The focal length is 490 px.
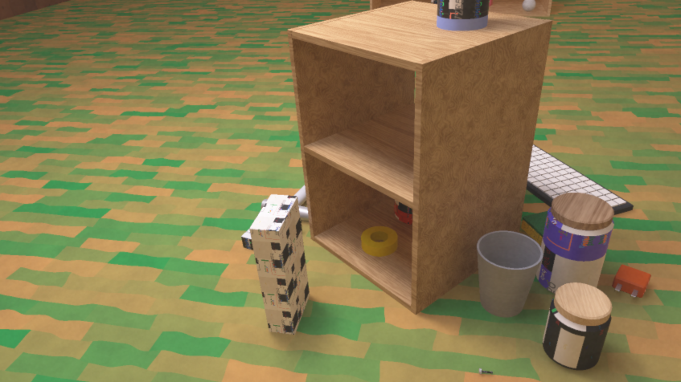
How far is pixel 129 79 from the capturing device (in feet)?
6.041

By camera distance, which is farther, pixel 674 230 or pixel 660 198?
pixel 660 198

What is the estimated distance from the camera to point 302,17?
8.578 ft

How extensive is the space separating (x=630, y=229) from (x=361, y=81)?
55.0 centimetres

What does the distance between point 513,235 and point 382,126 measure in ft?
0.941

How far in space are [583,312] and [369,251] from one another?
0.353 m

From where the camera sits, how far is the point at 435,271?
2.366 feet

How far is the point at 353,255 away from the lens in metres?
0.846

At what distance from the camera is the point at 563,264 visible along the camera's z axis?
71.2 centimetres

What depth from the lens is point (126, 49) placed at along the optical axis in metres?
2.235

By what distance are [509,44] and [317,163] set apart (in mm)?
360

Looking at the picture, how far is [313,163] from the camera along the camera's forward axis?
83.2cm

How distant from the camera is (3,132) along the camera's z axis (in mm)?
1460

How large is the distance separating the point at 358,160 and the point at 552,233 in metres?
0.302

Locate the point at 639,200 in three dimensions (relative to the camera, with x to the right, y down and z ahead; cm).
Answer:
(58.5, 1.8, 95.5)

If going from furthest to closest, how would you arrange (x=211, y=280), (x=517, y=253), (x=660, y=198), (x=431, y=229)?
(x=660, y=198), (x=211, y=280), (x=517, y=253), (x=431, y=229)

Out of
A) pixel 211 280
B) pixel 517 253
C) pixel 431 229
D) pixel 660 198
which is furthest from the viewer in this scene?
pixel 660 198

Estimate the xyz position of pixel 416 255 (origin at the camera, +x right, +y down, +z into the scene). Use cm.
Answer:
(10.5, 8.9, 67.4)

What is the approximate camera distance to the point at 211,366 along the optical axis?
2.211 feet

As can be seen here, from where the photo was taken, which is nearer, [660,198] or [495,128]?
[495,128]

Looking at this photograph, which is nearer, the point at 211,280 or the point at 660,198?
the point at 211,280

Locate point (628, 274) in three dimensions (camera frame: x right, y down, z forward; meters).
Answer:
(0.439, 0.128, 0.744)

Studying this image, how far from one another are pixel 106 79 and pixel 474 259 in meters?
1.612
